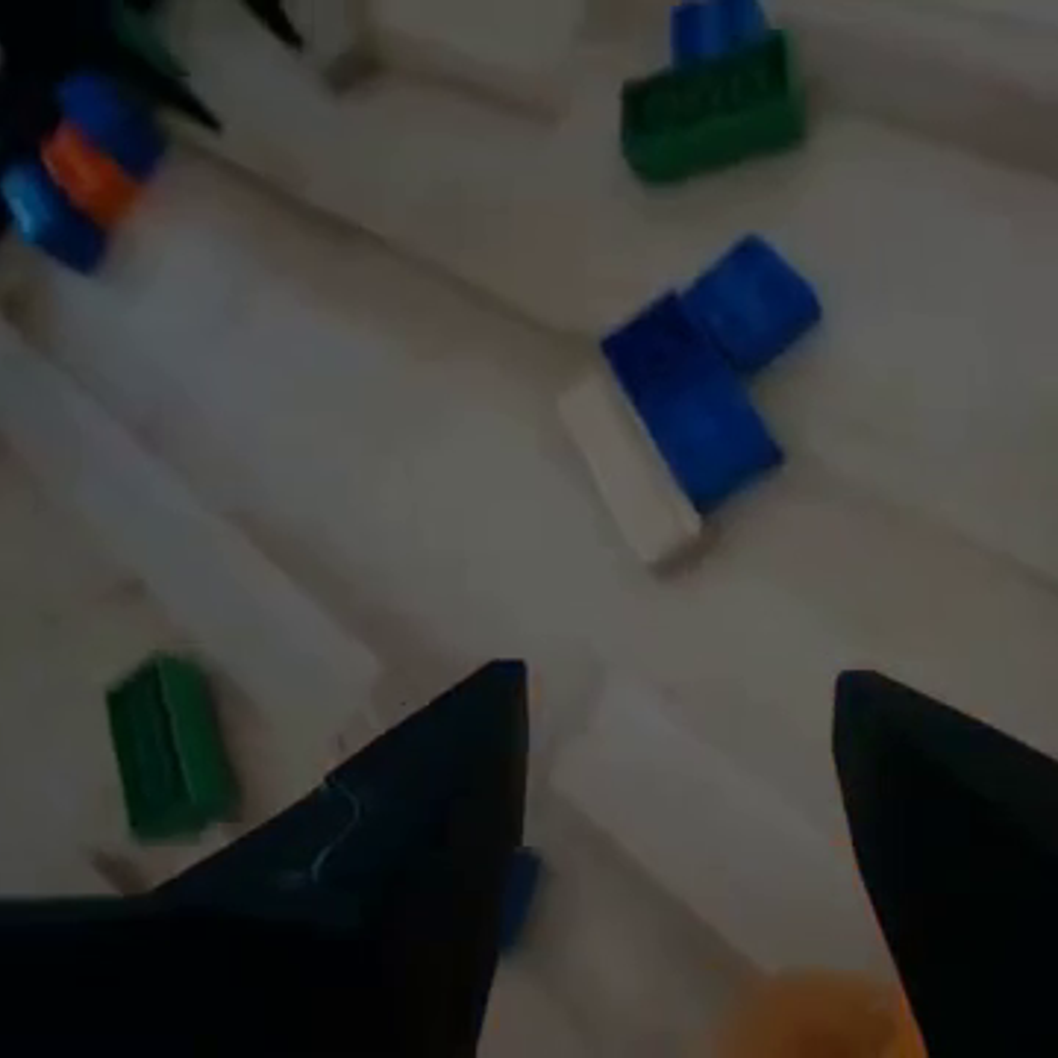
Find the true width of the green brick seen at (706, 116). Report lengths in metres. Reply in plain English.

For the green brick seen at (706, 116), the width is 0.036 metres.

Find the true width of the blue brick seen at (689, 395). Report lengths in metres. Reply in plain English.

For the blue brick seen at (689, 395), the width is 0.032 metres.

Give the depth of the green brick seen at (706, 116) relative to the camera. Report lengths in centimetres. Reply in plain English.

Looking through the camera, the green brick seen at (706, 116) is about 33.5 centimetres away.

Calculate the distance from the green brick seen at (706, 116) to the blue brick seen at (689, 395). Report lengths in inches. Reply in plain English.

The green brick seen at (706, 116) and the blue brick seen at (689, 395) sit about 4.2 inches from each other.

